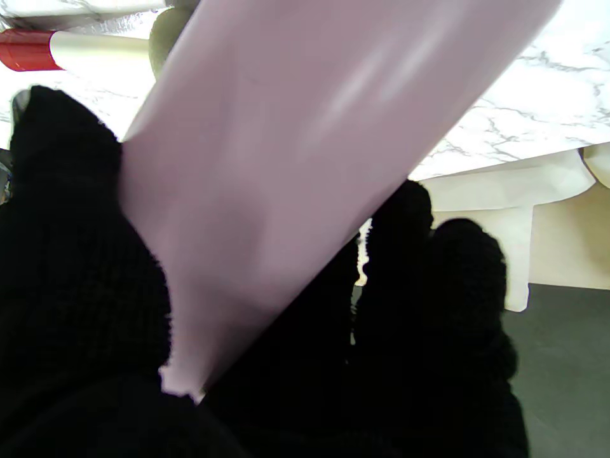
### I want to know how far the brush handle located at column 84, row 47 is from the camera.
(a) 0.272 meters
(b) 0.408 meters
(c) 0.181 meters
a

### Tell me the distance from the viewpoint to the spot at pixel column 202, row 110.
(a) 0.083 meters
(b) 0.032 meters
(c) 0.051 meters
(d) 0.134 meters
a

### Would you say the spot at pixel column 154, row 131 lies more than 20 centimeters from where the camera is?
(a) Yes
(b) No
b

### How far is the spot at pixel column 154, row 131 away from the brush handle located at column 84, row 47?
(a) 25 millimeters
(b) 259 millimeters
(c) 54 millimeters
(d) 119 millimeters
b

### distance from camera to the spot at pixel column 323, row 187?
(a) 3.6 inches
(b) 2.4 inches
a

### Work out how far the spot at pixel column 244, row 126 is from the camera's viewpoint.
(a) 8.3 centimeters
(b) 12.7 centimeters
a

